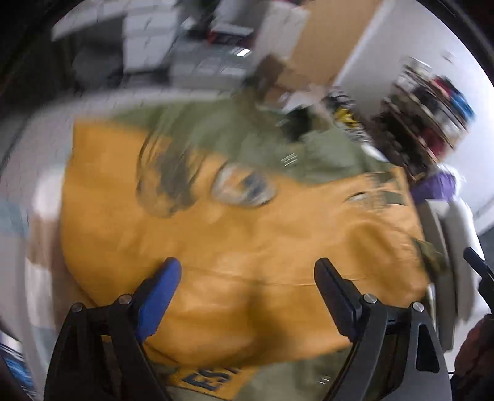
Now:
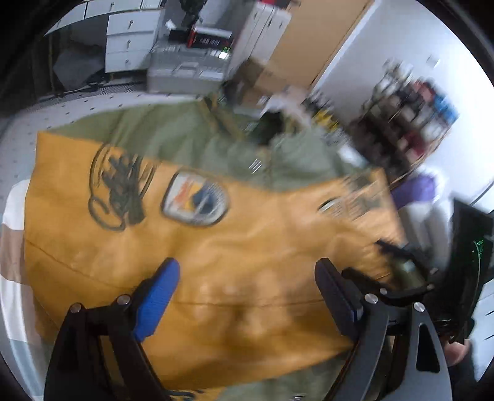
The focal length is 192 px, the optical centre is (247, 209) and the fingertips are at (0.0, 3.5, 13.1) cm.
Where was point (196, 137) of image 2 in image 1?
[232, 132]
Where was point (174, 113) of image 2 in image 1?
[210, 109]
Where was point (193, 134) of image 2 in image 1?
[229, 129]
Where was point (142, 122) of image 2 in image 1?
[181, 118]
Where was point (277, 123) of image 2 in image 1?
[305, 120]
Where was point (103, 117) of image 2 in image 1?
[142, 112]
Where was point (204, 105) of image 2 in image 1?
[237, 102]
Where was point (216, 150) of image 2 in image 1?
[251, 144]
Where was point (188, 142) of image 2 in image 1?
[226, 136]
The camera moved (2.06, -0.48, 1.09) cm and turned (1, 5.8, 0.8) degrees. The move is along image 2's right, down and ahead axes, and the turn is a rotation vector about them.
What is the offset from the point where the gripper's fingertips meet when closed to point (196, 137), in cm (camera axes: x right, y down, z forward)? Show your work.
In image 1: (232, 132)
Lens distortion: too large to triangulate
Depth by eye: about 23.6 cm
Right of the camera: about -6.9 cm
Down from the camera: about -9.7 cm
Offset = (right, down, depth) - fingertips = (-6.9, -9.7, 23.6) - (0.0, 3.5, 13.1) = (-6.9, -13.2, 10.5) cm
Between the fingers? no
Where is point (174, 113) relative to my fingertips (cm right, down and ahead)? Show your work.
In image 1: (210, 109)
Lens distortion: too large to triangulate
Depth by eye: about 23.2 cm
Right of the camera: about -10.3 cm
Down from the camera: about -13.7 cm
Offset = (right, down, depth) - fingertips = (-10.3, -13.7, 23.2) - (0.0, 3.5, 13.1) = (-10.3, -17.2, 10.1) cm
Between the fingers? no
